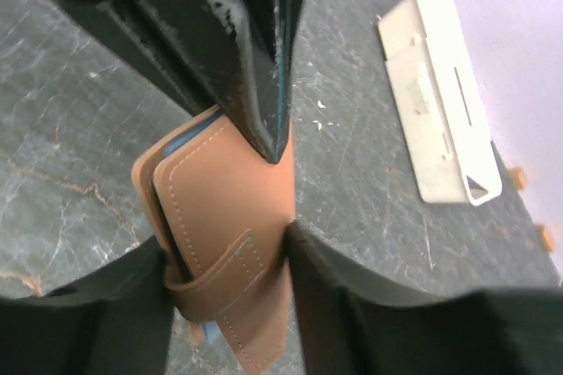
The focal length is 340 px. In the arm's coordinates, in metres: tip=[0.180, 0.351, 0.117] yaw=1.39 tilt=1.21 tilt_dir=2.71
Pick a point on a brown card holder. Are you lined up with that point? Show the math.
Brown card holder: at (217, 194)
Where the gripper would land if lowered straight down: (233, 226)
Error right in the picture ≈ -0.027 m
Error up in the picture ≈ 0.004 m
Picture right, in the arm's axes = (cos(yaw), sin(yaw)) = (cos(1.39), sin(1.39)) = (0.180, 0.984)
Picture up, in the arm's axes = (-sin(yaw), cos(yaw)) = (-0.984, 0.180)
Move = error right · picture right + error up · picture up = -0.027 · (0.180, 0.984) + 0.004 · (-0.984, 0.180) = (-0.009, -0.026) m
Target = tip + move = (0.180, 0.351) + (-0.009, -0.026) = (0.171, 0.325) m
Distance to move = √((-0.009)² + (-0.026)²) = 0.028 m
Lined up (within 0.02 m)? 0.028 ≥ 0.02, so no
